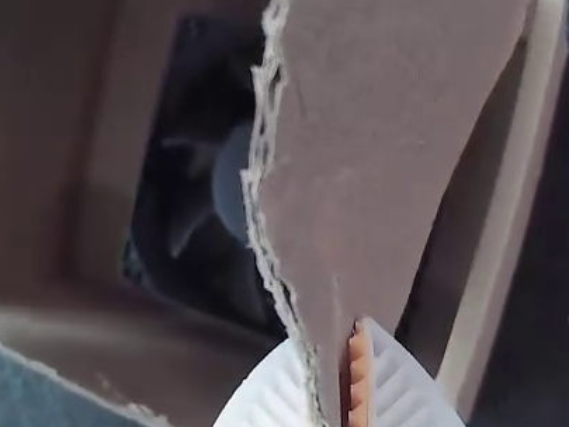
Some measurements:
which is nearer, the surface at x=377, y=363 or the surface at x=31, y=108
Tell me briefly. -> It's the surface at x=377, y=363.
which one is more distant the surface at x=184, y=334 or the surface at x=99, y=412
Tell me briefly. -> The surface at x=99, y=412 is farther.
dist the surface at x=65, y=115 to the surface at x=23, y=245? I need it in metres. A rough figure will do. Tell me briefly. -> They're about 0.05 metres apart.
